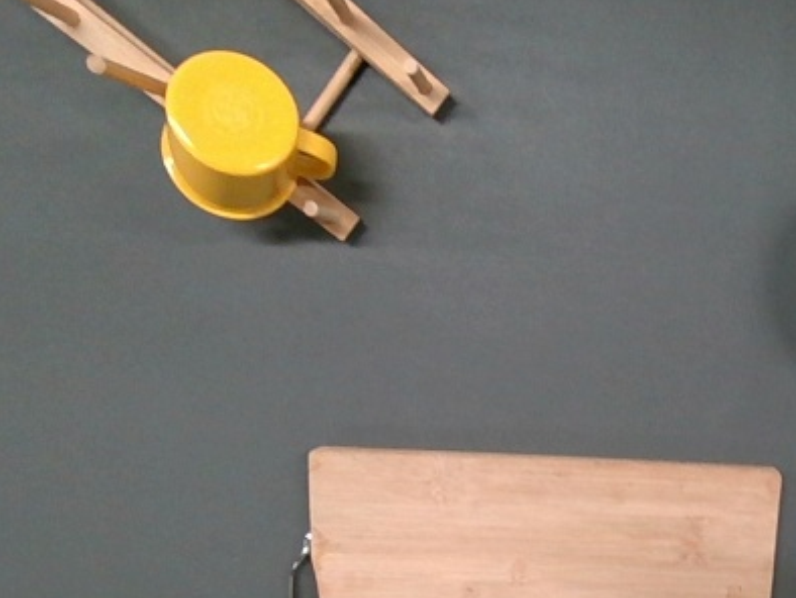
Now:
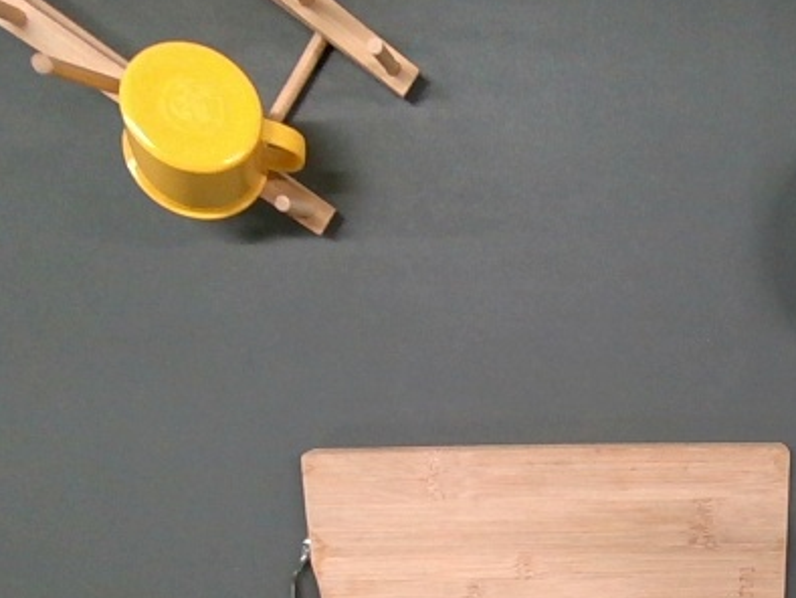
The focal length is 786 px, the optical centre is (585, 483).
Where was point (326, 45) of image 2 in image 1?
[361, 62]
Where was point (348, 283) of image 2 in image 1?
[366, 289]
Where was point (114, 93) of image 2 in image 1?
[158, 95]
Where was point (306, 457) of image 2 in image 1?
[313, 454]
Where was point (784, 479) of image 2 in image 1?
[775, 502]
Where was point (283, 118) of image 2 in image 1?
[316, 127]
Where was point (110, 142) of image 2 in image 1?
[147, 140]
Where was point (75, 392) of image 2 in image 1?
[92, 378]
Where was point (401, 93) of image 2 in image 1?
[430, 112]
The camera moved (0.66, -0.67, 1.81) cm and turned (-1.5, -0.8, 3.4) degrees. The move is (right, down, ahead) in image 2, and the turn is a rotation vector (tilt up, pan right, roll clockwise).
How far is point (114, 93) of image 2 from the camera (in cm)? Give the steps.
Same point in image 1: (158, 95)
Lens distortion: small
Corrected for the turn = (158, 95) rotated by (1.5, 0.8, -3.4) degrees = (144, 98)
Parallax in x = 144 - 114 = 30 px
Pixels from centre = 144 - 585 = -441 px
Depth = (focal length × move right - pixels from centre × move ahead) / parallax = (786 × 0.66 - (-441) × 1.81) / 30 = (518.76 - (-798.21)) / 30 = 1316.97 / 30 = 43.9 cm
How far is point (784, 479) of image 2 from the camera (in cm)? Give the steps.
Same point in image 1: (775, 502)
Lens distortion: small
Corrected for the turn = (775, 502) rotated by (1.5, 0.8, -3.4) degrees = (787, 470)
Parallax in y = 470 - 479 = -9 px, too small to triangulate
Depth ≈ 53.0 cm
